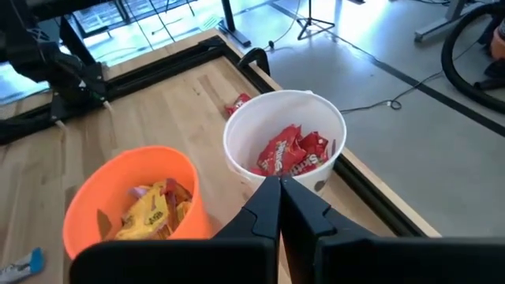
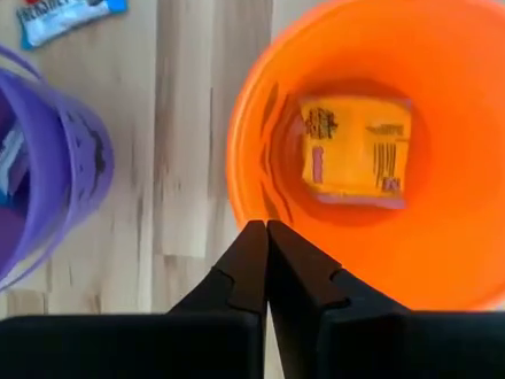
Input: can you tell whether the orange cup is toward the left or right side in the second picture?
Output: right
